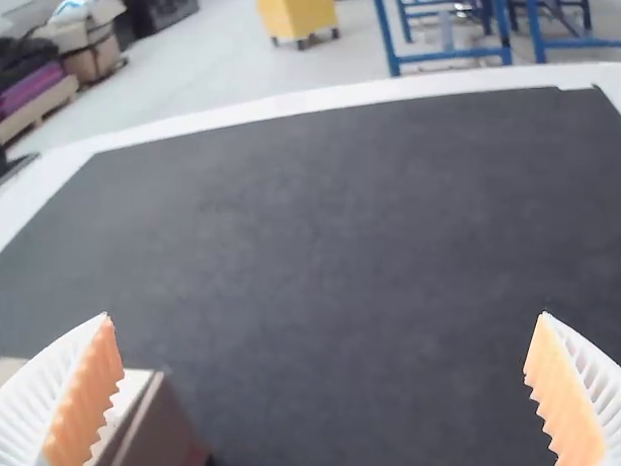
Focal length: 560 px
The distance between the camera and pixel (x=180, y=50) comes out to 5.54 m.
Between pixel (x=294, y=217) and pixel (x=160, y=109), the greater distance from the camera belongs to pixel (x=160, y=109).
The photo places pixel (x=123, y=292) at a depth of 0.61 m.
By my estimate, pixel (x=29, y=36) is 4.85 m from the camera.
